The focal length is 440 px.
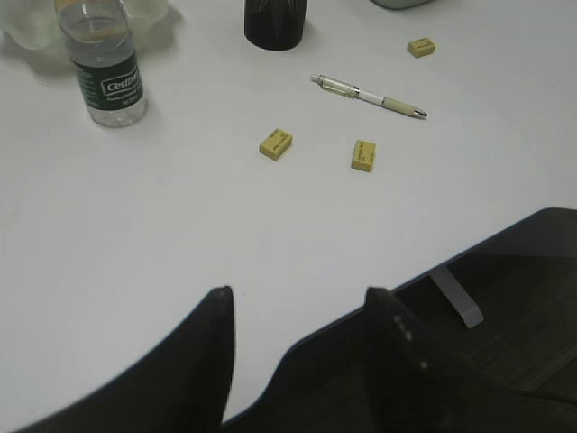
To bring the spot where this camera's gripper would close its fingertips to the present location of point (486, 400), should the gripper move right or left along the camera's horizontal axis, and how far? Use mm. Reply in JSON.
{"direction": "right", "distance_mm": 28}

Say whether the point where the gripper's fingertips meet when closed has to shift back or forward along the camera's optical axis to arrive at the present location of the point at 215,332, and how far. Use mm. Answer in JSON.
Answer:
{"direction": "back", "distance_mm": 25}

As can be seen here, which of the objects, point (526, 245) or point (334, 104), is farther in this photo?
point (526, 245)

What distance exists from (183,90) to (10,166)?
0.620 ft

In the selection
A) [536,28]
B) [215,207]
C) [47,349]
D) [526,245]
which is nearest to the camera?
[47,349]

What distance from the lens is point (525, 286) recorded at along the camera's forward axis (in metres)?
1.201

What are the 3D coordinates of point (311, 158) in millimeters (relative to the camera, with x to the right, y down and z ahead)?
(24, -43, 463)

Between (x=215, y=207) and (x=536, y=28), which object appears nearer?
(x=215, y=207)

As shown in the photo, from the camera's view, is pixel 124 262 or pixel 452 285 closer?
pixel 124 262

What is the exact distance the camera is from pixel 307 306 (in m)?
0.363

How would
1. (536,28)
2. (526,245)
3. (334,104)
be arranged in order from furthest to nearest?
(526,245)
(536,28)
(334,104)

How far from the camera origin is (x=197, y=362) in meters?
0.082

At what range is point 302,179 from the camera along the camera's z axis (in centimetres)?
44.4

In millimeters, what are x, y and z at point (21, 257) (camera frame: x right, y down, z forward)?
(-215, 47, 359)

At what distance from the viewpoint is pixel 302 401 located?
965 millimetres

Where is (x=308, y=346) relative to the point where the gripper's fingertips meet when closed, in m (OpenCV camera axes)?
(0.014, 0.088, 0.253)

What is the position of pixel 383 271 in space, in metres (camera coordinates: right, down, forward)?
(0.084, 0.063, 0.391)

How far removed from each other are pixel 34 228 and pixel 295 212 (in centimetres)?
22.4

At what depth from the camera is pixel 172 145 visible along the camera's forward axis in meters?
0.451

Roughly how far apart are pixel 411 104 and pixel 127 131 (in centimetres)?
32.6

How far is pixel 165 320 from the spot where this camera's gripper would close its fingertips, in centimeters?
24.9

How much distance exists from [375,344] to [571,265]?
4.602ft

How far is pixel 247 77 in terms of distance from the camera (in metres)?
0.531

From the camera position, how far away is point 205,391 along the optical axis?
3.46 inches

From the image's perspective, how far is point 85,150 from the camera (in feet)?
1.425

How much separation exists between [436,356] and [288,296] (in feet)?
0.948

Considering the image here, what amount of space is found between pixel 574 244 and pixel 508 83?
2.621 feet
